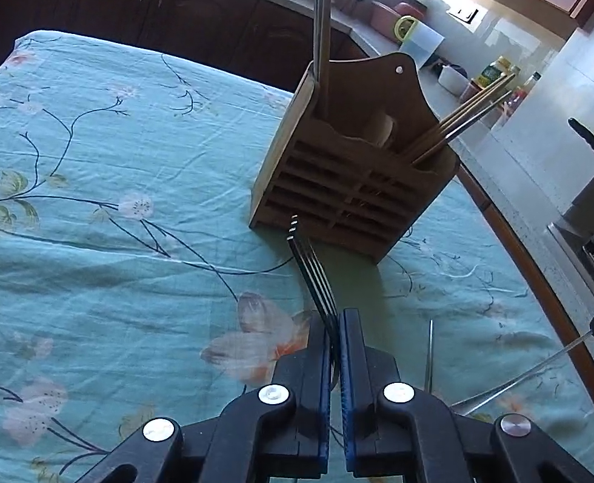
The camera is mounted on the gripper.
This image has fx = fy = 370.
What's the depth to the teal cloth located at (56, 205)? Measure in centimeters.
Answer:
26.0 centimeters.
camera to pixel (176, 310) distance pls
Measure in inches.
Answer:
10.2 inches.
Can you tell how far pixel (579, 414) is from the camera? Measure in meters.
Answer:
0.317 meters.
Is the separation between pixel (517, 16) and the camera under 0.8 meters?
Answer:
Nope.
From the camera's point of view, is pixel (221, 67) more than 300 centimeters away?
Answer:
Nope.
